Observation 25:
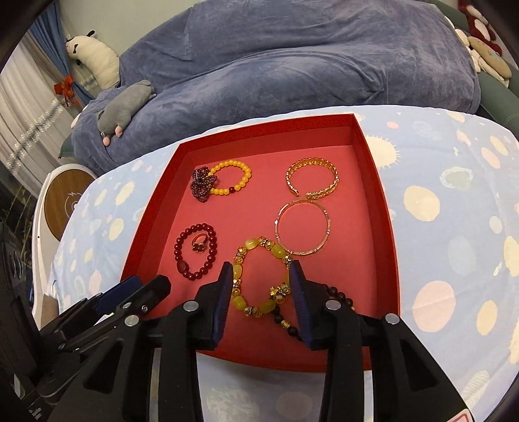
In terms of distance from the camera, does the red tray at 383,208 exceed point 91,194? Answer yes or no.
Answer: no
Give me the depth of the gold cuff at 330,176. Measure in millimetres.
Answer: Somewhere near 212 millimeters.
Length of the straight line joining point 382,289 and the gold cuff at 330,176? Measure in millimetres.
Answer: Around 135 millimeters, point to point.
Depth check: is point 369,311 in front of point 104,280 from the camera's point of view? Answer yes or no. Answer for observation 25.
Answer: yes
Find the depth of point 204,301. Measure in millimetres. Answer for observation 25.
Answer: Point 204,301 sits about 85 millimeters away.
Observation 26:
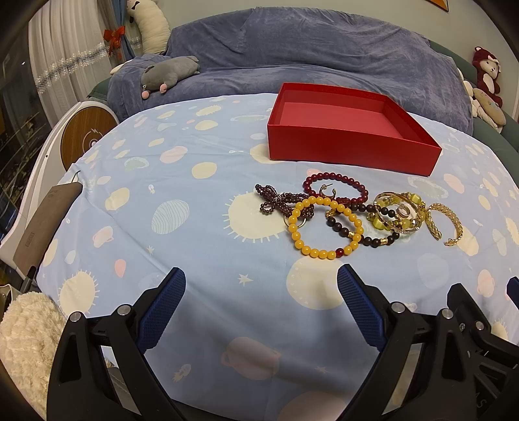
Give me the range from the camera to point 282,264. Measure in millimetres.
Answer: The depth is 155 millimeters.
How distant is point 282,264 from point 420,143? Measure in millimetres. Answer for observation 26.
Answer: It comes to 224 millimeters.
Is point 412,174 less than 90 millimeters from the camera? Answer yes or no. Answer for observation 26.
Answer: no
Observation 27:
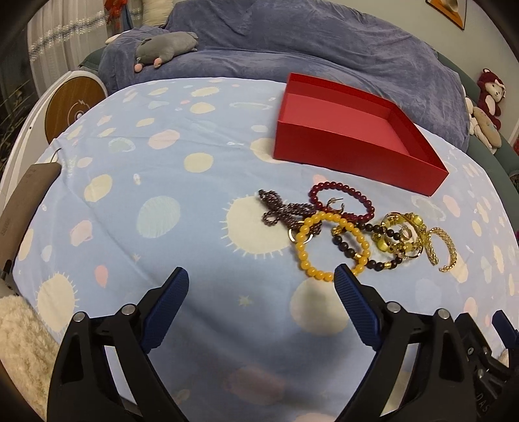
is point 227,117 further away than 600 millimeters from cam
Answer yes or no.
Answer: no
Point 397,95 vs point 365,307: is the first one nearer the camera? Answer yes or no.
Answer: no
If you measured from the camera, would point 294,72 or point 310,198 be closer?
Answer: I'd say point 310,198.
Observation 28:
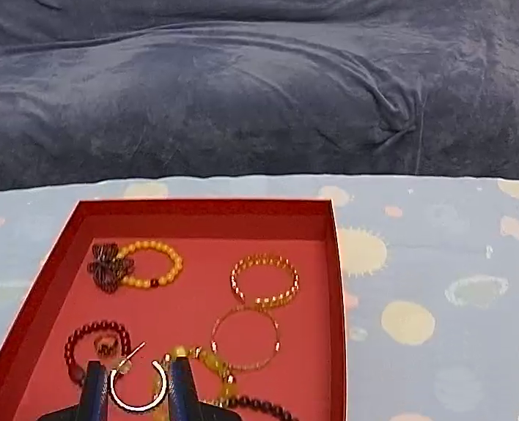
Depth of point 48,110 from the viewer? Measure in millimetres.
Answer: 888 millimeters.
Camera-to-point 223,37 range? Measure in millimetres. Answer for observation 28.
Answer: Approximately 1032 millimeters.
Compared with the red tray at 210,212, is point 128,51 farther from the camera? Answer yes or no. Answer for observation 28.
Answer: yes
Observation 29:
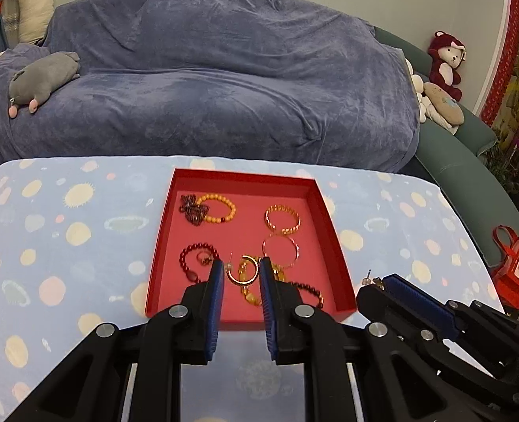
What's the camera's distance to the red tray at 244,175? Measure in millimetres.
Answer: 395 millimeters.
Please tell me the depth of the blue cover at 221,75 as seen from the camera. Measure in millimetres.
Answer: It's about 948 millimeters away.
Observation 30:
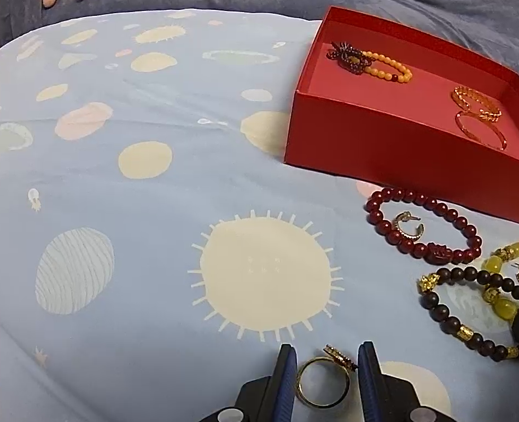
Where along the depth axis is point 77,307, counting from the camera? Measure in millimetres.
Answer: The camera is 132 millimeters from point 77,307.
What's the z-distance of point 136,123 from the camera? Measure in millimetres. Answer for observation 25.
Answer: It's about 778 millimeters away.
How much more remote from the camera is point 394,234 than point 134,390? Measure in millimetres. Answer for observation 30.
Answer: Roughly 52 millimeters farther from the camera.
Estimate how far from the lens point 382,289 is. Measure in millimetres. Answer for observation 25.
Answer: Estimated at 124 millimeters.
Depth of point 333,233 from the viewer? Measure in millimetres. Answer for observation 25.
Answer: The depth is 178 millimeters.
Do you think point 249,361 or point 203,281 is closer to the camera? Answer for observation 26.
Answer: Point 249,361.
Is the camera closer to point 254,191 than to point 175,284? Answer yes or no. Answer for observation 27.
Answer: no
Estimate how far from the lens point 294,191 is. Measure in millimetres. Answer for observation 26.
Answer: I'd estimate 210 millimeters.
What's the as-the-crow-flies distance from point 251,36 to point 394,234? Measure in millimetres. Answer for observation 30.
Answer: Somewhere around 295 millimeters.
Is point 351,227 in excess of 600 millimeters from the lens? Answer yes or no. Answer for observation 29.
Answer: no
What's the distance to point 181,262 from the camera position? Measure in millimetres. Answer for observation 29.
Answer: It's 308 millimeters away.
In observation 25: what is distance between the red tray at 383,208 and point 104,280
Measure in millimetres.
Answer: 372 millimeters
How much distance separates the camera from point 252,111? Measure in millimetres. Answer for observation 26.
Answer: Around 376 millimeters.
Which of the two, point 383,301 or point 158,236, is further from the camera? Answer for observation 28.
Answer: I think point 158,236.
